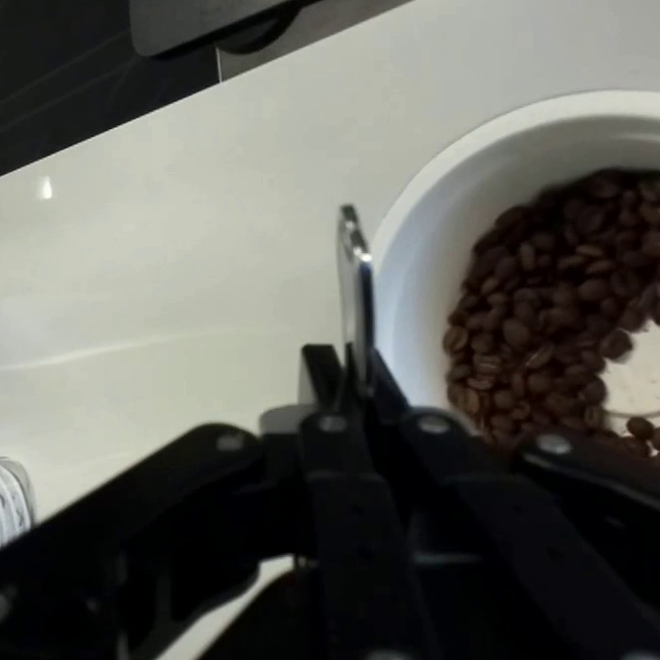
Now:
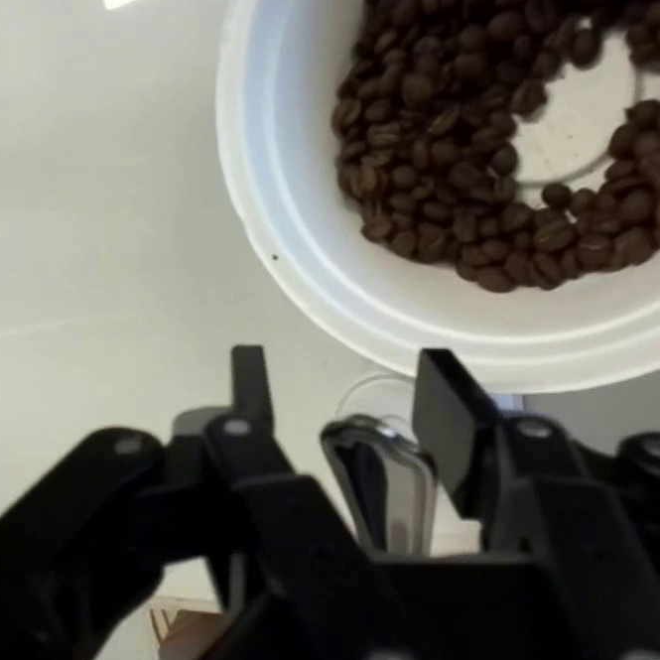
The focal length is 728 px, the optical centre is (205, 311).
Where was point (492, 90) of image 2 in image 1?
[583, 335]
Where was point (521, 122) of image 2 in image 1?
[609, 362]
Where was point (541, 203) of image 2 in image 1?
[626, 432]
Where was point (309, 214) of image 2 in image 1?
hidden
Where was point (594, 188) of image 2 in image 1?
out of view
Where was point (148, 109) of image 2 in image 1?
[287, 285]
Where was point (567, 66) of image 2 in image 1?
[650, 323]
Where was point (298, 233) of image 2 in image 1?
hidden
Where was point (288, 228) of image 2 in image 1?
hidden
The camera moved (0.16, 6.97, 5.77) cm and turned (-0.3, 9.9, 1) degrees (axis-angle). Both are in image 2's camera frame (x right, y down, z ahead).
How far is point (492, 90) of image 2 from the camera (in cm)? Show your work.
Same point in image 1: (583, 335)
Lens distortion: small
Corrected for the turn = (583, 335) rotated by (0.3, -9.9, -1) degrees = (435, 325)
Disparity in y = 325 - 90 = 235 px
Pixels from centre = 325 - 311 = 14 px
Depth = (focal length · move down - pixels from centre · move ahead) / disparity = (728 · 6.97 - 14 · 5.77) / 235 = (5074.16 - 80.78) / 235 = 4993.38 / 235 = 21.2 cm
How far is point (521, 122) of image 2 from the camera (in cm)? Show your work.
Same point in image 1: (609, 362)
Lens distortion: small
Corrected for the turn = (609, 362) rotated by (0.3, -9.9, -1) degrees = (458, 349)
Disparity in y = 349 - 122 = 227 px
Pixels from centre = 349 - 311 = 38 px
Depth = (focal length · move down - pixels from centre · move ahead) / disparity = (728 · 6.97 - 38 · 5.77) / 227 = (5074.16 - 219.26) / 227 = 4854.9 / 227 = 21.4 cm
